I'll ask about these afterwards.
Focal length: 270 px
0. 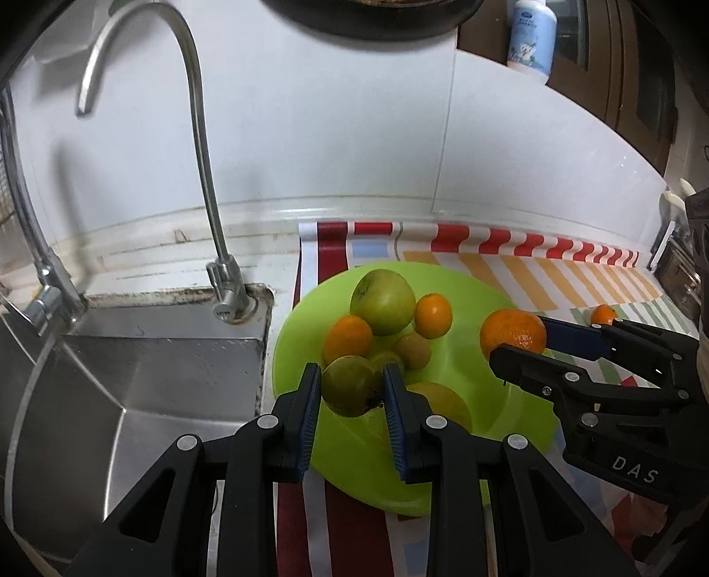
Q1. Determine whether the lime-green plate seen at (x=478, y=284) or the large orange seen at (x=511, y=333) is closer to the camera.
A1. The large orange

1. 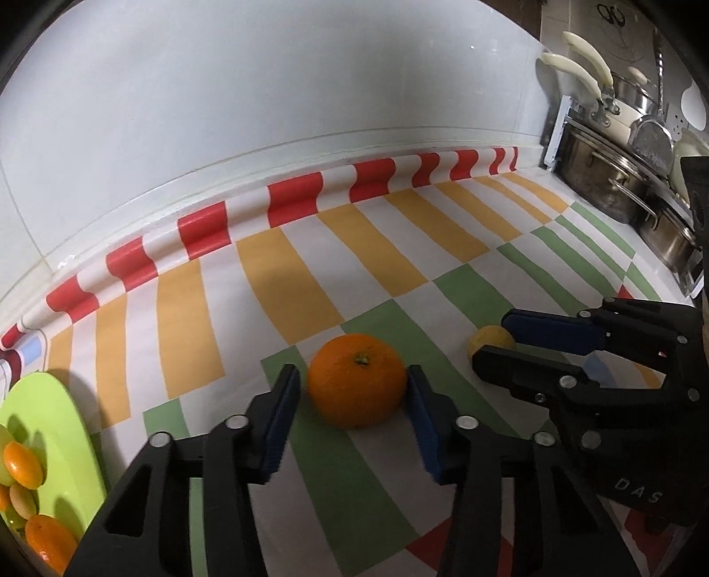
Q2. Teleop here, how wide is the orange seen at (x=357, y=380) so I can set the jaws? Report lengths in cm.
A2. Roughly 4.0 centimetres

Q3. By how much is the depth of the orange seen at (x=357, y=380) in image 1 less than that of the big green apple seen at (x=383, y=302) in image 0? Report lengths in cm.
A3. 9.2 centimetres

